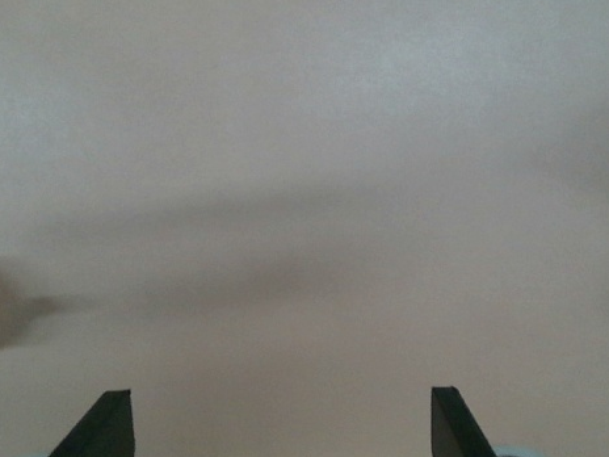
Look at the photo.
What's the depth to the spot at (273, 22)? 575 mm
How far from the camera would you say the spot at (335, 15) is? 568 mm
Give the 3D distance separating the spot at (444, 343) and the spot at (488, 227). 156 mm
how far away is the spot at (444, 343) from the camera in this shot 639 mm
Measure the spot at (467, 272) to the spot at (273, 22), straight line. 375 mm
Tell me how far into the scene the spot at (322, 263) sits, measured from the camera. 630 mm
Camera distance of the spot at (307, 30)? 574 mm
If you stretched a string from the spot at (335, 15) straight to the spot at (322, 263), how long would it be? 292 mm
